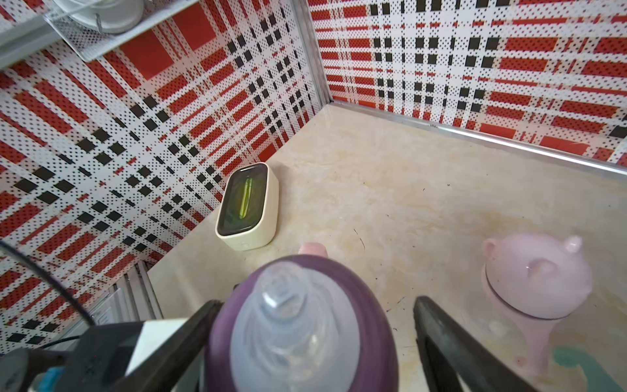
Query: Does the end effector need a leftward or rightward shift to align with the capped pink bottle seen at 537,282?
Result: right
Query: Along the line the hand is pointing, how far ahead of the fingertips does the capped pink bottle seen at 537,282 lie? (Unit: mm) Roughly is fine. Number only.
Result: 72
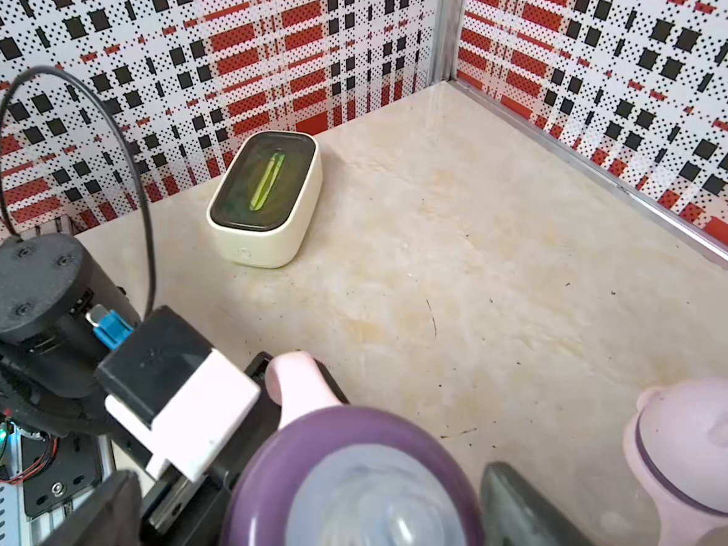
Query: Does the end effector need a leftward or rightward shift to align with the capped pink bottle seen at 720,455?
Result: right
Query: Along the line the hand is pointing, how far ahead of the fingertips does the capped pink bottle seen at 720,455 lie? (Unit: mm) Roughly is fine. Number only.
Result: 99
